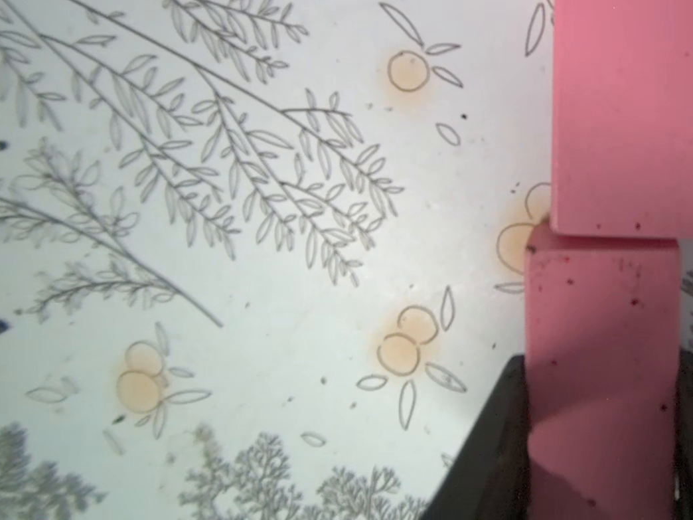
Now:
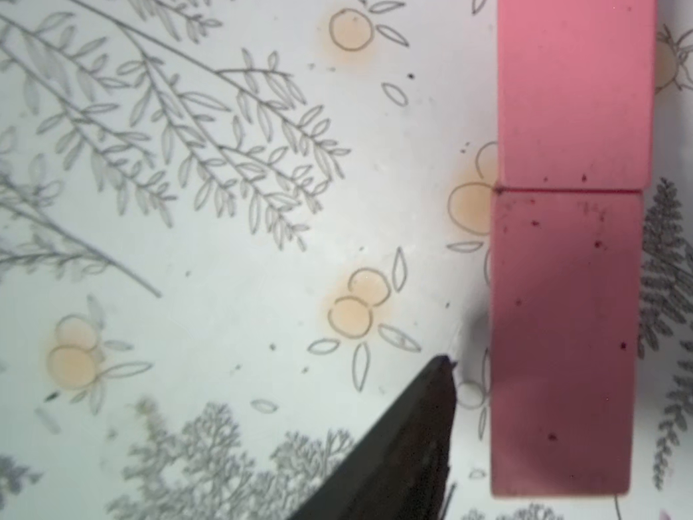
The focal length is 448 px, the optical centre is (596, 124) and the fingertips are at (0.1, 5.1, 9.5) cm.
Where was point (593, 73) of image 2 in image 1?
[650, 119]
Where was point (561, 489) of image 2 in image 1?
out of view
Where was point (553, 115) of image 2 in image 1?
[608, 161]
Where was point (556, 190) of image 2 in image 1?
[609, 239]
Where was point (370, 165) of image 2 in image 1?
[422, 204]
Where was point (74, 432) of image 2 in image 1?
[136, 454]
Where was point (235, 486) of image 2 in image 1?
[282, 517]
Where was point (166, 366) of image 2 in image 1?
[224, 395]
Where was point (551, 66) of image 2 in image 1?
[606, 111]
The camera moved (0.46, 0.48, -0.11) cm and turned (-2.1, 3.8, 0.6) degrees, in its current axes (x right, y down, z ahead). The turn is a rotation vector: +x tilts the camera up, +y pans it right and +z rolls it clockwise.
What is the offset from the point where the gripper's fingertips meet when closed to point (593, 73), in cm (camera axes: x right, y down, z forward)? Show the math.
In image 1: (650, 119)
Lens distortion: small, but non-square pixels can throw off triangulation
Depth by eye ≈ 8.2 cm
Right of the camera = (x − centre x) × depth ÷ focal length = (593 − 596) × 8.2 ÷ 448 = -0.1 cm
Down from the camera = (y − centre y) × depth ÷ focal length = (73 − 124) × 8.2 ÷ 448 = -0.9 cm
Offset = (right, down, depth) − fingertips = (-0.1, -0.9, 8.2) − (0.1, 5.1, 9.5) = (-0.2, -6.0, -1.3) cm
Would the fingertips close on that exact spot? no
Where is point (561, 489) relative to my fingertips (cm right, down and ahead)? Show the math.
In image 1: out of view, so can't triangulate
Depth by eye ≈ 9.3 cm
Right of the camera ≈ -0.7 cm
Down from the camera ≈ 7.1 cm
Offset = (right, down, depth) − fingertips = (-0.7, 7.1, 9.3) − (0.1, 5.1, 9.5) = (-0.8, 2.0, -0.2) cm
Would the fingertips close on that exact spot? maybe
